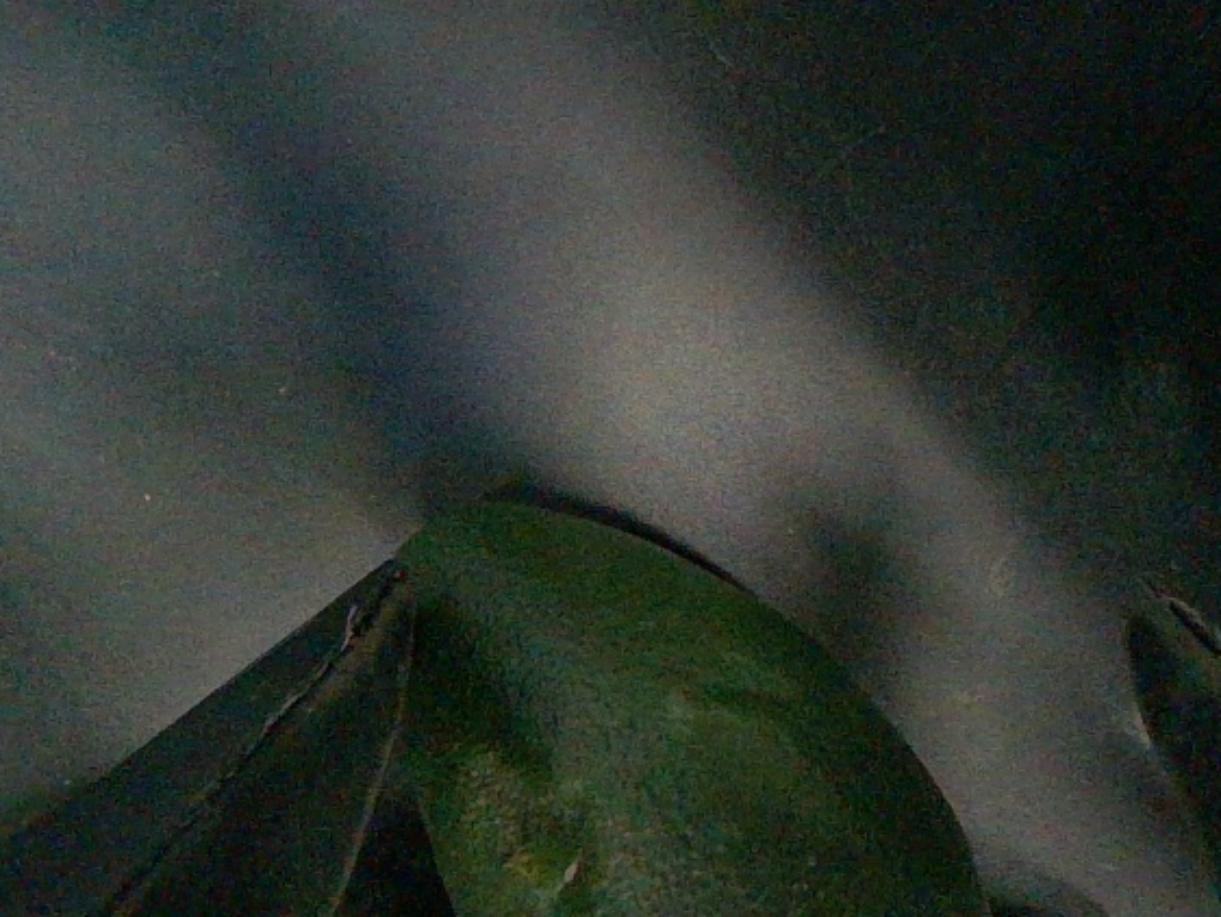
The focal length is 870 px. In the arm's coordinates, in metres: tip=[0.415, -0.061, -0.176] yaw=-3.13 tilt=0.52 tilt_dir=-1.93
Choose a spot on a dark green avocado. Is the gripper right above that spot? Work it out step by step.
Dark green avocado: pixel (652, 746)
Where the gripper would land: (716, 556)
Offset right in the image ~ -0.015 m
Offset up in the image ~ -0.011 m
Image right, in the arm's axes = (cos(yaw), sin(yaw)) = (cos(-3.13), sin(-3.13)) = (-1.000, -0.012)
Image up, in the arm's axes = (-sin(yaw), cos(yaw)) = (0.012, -1.000)
Move = offset right * image right + offset up * image up = -0.015 * (-1.000, -0.012) + (-0.011) * (0.012, -1.000) = (0.015, 0.011) m
Target = tip + move = (0.415, -0.061) + (0.015, 0.011) = (0.430, -0.050) m
Distance to move = sqrt(0.015**2 + 0.011**2) = 0.019 m
Lined up (within 0.02 m)? 0.019 < 0.02, so yes
